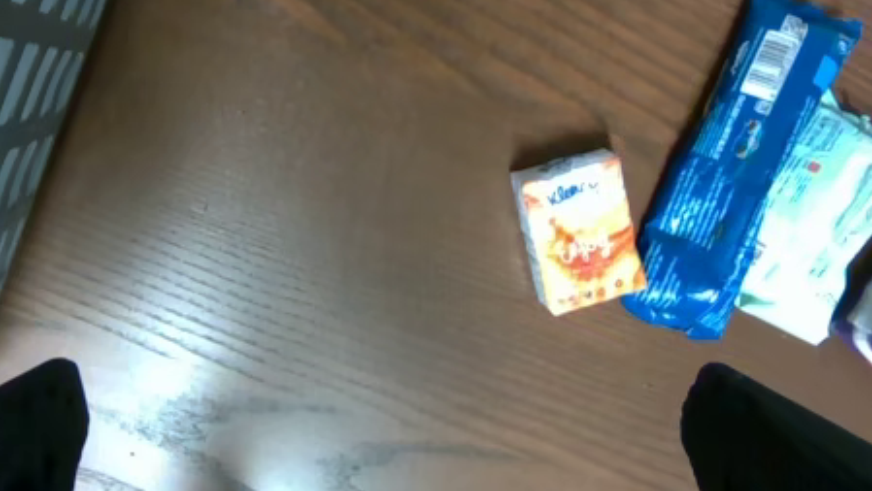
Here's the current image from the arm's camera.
Side offset from my fingertips to the blue Oreo pack at (797, 43) in centimetres? Format: JSON Count right as positive.
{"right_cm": 21.1}

In the direction the gripper is pointing, how far off is the blue Oreo pack at (797, 43) in centimetres? Format: JSON
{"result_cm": 24.4}

Between the green packet at (845, 183) and the small orange box at (568, 191), which sits closer to the tool tip? Format: JSON
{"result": "small orange box"}

